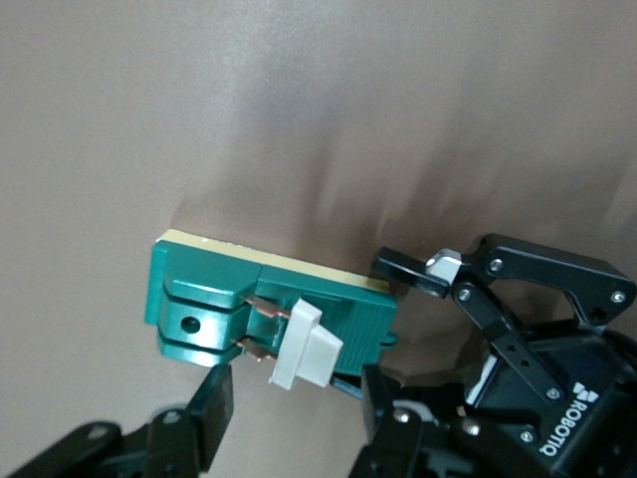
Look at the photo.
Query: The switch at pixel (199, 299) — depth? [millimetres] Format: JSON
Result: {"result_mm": 162}
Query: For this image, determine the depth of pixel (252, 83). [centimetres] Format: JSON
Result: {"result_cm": 17.5}
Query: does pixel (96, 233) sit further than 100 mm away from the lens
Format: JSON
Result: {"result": true}
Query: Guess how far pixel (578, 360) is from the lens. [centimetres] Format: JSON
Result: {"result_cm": 17.2}
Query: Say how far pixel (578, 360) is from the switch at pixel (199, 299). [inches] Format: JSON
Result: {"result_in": 6.7}
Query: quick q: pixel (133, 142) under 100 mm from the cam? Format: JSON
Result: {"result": false}
